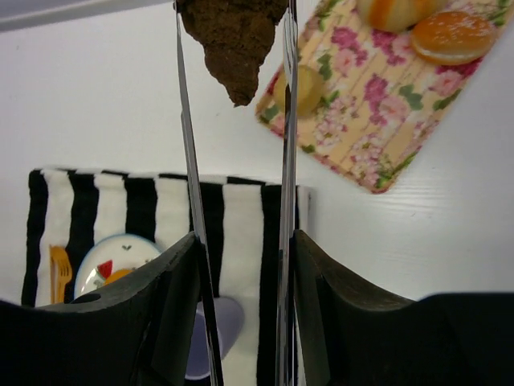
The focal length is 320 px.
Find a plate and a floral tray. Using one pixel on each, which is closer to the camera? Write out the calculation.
Plate: at (120, 253), depth ≈ 51.6 cm
Floral tray: at (386, 100), depth ≈ 39.8 cm
Depths: 39.8 < 51.6
Closer: floral tray
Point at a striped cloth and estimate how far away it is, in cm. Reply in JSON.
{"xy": [79, 207], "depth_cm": 54.7}
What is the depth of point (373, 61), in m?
0.403
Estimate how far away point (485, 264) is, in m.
0.360
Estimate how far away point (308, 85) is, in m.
0.393
